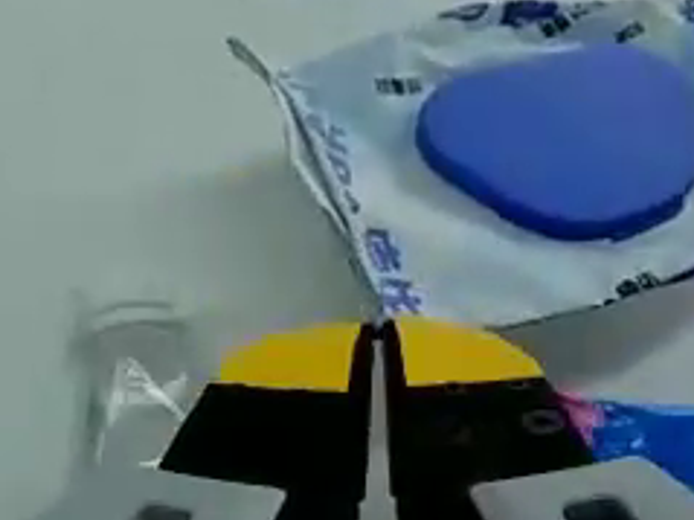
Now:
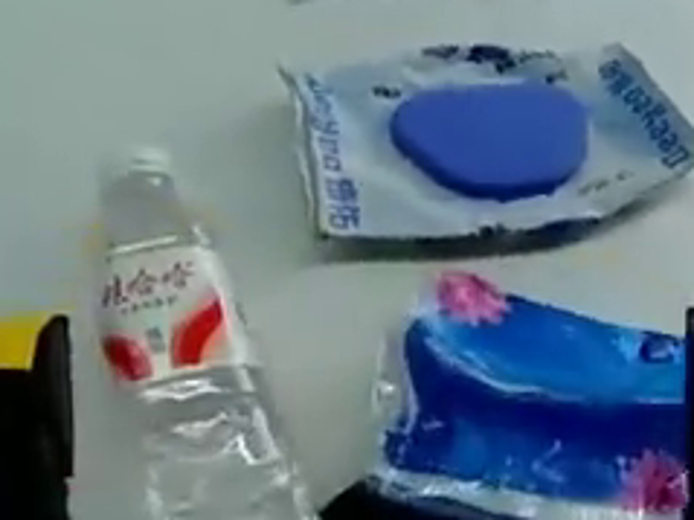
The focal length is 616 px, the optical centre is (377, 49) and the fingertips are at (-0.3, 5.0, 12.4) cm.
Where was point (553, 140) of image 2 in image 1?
[660, 129]
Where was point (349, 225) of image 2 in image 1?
[403, 310]
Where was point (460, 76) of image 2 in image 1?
[498, 47]
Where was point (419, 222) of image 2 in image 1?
[510, 292]
